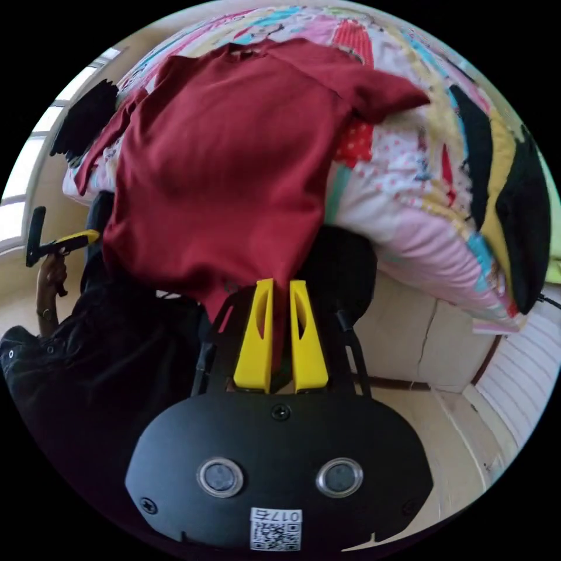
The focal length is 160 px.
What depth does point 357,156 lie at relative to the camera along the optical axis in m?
0.125

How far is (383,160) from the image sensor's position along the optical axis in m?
0.120

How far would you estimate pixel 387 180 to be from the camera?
0.130 metres
